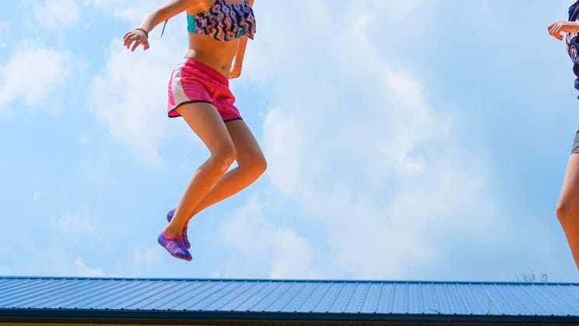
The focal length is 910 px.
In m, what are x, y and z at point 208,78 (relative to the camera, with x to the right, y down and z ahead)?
(-0.38, -0.39, 4.31)

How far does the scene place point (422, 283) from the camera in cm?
1920

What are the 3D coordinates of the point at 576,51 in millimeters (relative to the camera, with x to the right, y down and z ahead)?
(1311, -509, 4159)

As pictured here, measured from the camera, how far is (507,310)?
1403 centimetres

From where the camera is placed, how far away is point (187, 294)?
53.6ft

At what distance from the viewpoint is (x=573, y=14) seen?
13.5ft

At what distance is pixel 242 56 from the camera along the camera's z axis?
14.9 ft

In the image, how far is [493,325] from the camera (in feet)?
43.5

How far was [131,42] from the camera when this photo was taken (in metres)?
3.88

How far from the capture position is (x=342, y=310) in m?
13.8

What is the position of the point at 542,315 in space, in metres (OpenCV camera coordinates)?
(3.64, 2.20, 12.97)

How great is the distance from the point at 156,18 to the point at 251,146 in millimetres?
739

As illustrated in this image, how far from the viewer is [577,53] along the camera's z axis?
4.14 metres
